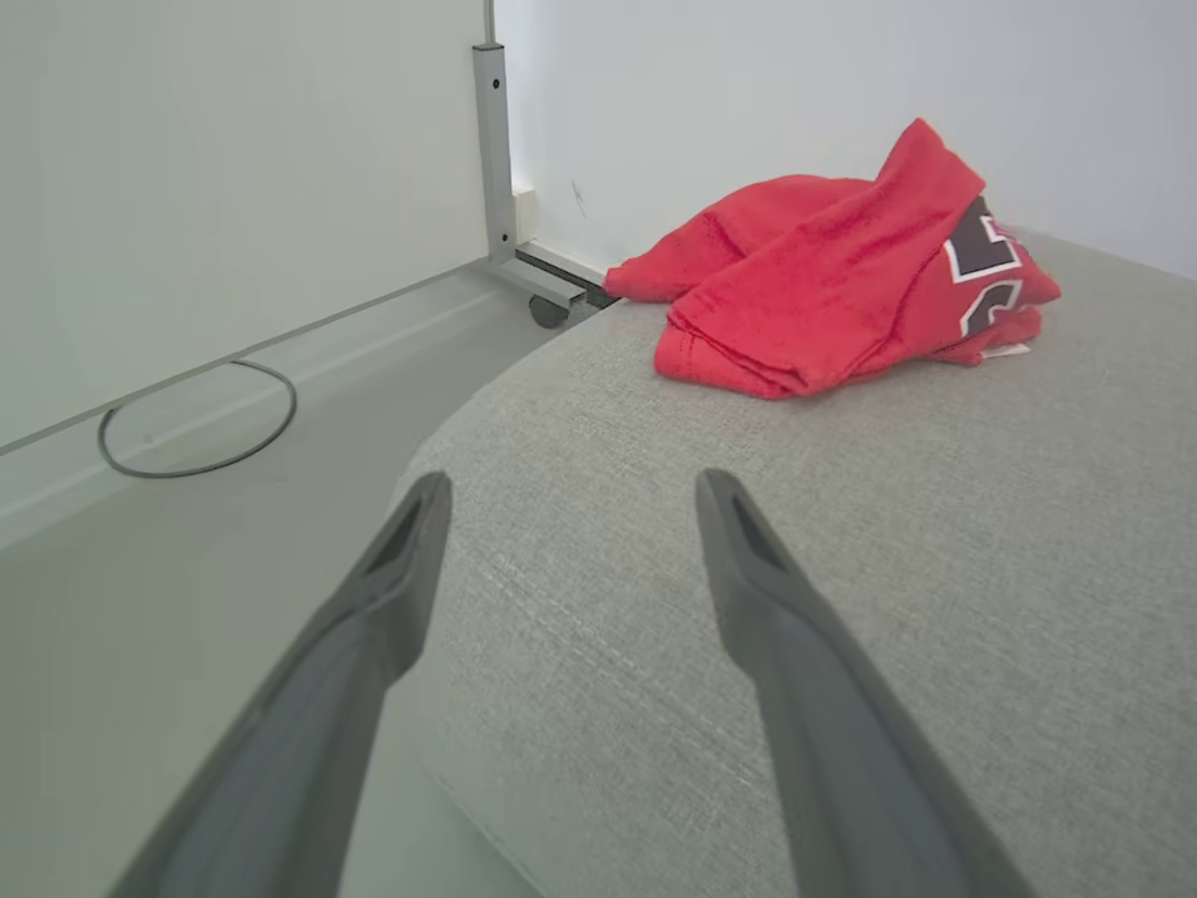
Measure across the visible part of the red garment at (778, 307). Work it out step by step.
Physical size ≈ 15.8 cm
Endpoints: (655, 356), (994, 223)
Size in pixels = √((994 − 655)² + (356 − 223)²) = 364 px
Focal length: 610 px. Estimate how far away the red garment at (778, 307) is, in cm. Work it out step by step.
Depth = focal length × physical size / size in pixels = 610 × 15.8 / 364 = 26.5 cm
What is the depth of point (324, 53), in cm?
64.2
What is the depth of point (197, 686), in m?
0.505
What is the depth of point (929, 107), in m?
0.578
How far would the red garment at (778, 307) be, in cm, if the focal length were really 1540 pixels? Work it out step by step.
Depth = focal length × physical size / size in pixels = 1540 × 15.8 / 364 = 66.8 cm
